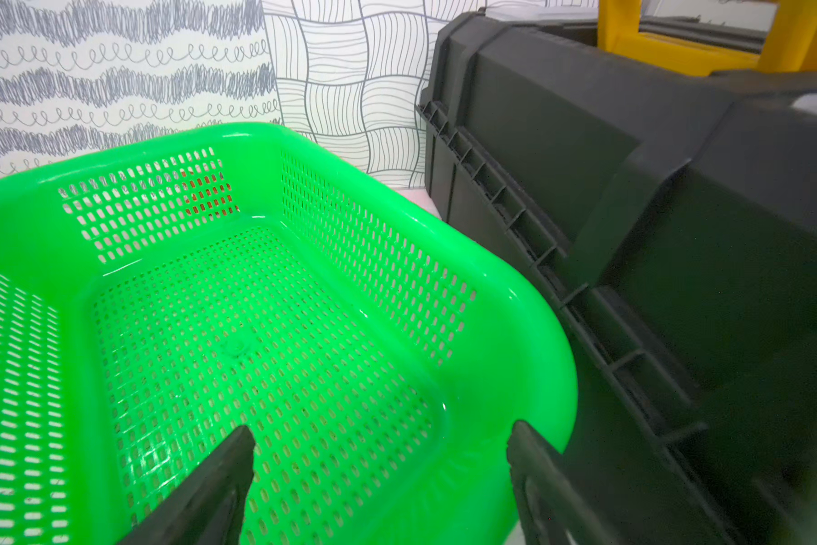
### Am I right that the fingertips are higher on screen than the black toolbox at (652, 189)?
No.

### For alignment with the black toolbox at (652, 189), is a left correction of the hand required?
No.

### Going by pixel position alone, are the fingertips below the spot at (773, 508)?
No.

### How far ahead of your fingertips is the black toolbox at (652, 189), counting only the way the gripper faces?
Looks like 4.6 cm.

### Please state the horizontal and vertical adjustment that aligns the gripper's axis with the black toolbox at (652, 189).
Move 9.7 cm right and 6.2 cm up.

